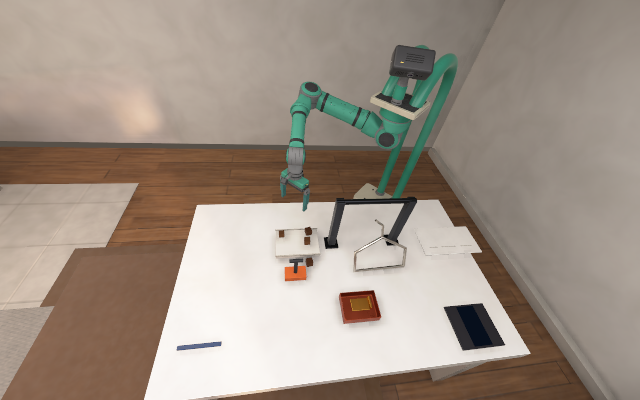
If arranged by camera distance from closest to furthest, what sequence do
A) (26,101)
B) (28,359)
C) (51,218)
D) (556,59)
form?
(28,359) → (556,59) → (51,218) → (26,101)

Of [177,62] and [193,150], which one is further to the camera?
[193,150]

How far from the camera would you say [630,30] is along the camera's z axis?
1.49 meters

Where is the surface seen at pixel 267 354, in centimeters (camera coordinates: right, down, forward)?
(-20.2, 59.3, 98.5)

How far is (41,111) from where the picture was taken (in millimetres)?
2593

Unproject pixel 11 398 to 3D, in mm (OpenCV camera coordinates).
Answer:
(-1637, 1053, 1361)

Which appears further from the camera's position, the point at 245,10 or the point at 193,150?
the point at 193,150

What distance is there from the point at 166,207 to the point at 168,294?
0.89m

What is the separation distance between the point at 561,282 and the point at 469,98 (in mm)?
1910

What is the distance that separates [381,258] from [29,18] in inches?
129.17

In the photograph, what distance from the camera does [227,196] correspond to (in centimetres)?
254.2

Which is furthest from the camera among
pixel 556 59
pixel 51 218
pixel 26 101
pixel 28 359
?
pixel 26 101

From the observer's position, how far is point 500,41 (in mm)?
2357

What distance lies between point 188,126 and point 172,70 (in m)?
0.60

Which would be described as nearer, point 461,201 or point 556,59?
point 556,59

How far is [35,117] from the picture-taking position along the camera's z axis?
2628mm

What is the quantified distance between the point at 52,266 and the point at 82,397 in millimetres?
1014

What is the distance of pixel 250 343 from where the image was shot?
1.00 meters

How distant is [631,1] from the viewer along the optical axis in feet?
4.88

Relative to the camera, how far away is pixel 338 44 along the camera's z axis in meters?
2.48

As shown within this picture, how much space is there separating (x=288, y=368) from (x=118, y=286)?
1.56 m

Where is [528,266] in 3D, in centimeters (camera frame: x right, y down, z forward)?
(173.5, 55.3, 213.5)

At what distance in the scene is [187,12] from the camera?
2165mm
